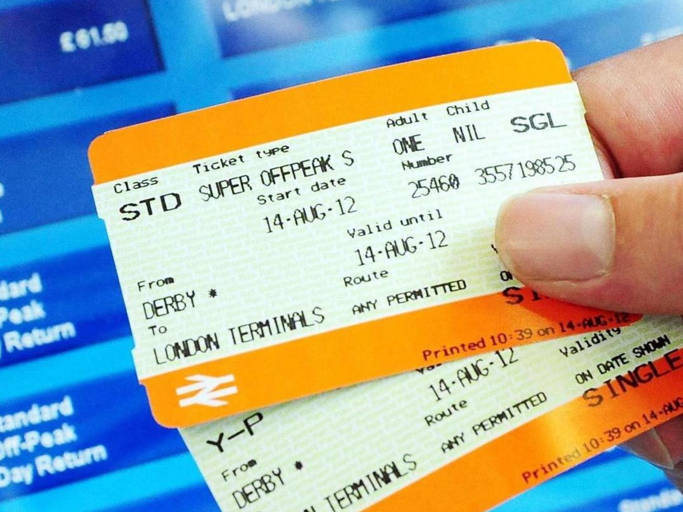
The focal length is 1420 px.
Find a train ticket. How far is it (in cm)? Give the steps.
Position in the image: (337, 228)
Endpoints: (126, 301), (591, 144)
Span in the image = sqrt((591 - 126)**2 + (301 - 144)**2) = 491 px
True span ~ 8.6 cm
Distance from the camera = focal length * true span / span in the image = 1420 * 8.6 / 491 = 24.9 cm
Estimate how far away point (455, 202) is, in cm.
25.1
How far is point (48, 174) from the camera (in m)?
0.32
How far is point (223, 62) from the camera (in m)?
0.33
